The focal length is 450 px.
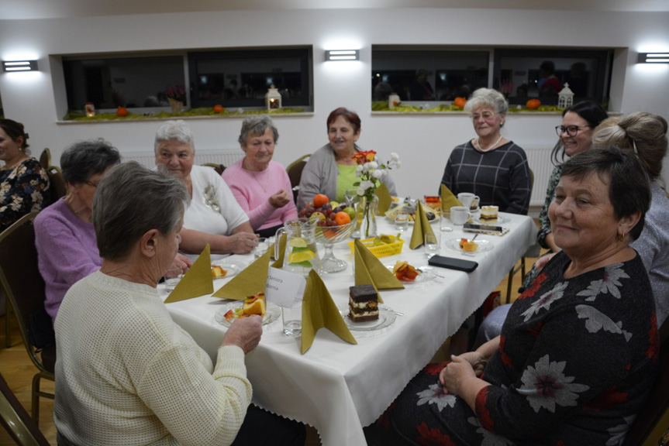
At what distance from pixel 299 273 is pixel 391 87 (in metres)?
4.58

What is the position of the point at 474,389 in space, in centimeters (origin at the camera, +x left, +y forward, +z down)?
(-38, 124, 45)

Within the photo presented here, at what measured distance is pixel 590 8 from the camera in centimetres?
520

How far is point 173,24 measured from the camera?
5.13m

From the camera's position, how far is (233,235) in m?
2.14

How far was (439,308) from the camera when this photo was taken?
4.98 feet

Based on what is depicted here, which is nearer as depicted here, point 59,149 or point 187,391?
point 187,391

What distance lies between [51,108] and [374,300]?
5509 millimetres

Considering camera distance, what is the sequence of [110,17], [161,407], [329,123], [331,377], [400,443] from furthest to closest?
1. [110,17]
2. [329,123]
3. [400,443]
4. [331,377]
5. [161,407]

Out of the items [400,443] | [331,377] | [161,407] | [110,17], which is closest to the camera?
[161,407]

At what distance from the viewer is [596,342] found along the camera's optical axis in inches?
38.1

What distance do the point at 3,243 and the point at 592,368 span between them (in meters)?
1.88

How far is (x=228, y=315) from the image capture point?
1.34 m

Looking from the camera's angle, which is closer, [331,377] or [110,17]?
[331,377]

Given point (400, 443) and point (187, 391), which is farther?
point (400, 443)

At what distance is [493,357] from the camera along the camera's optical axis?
1326mm

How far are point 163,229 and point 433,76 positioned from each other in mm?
5218

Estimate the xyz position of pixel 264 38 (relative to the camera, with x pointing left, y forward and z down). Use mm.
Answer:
(795, 5160, -2107)

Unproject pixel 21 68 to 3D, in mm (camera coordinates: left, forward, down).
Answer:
(3564, 5152, -1760)

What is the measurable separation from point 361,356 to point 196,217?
4.93ft

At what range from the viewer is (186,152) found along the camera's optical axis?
2.34m

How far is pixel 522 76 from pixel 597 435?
214 inches

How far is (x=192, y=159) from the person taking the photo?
96.7 inches
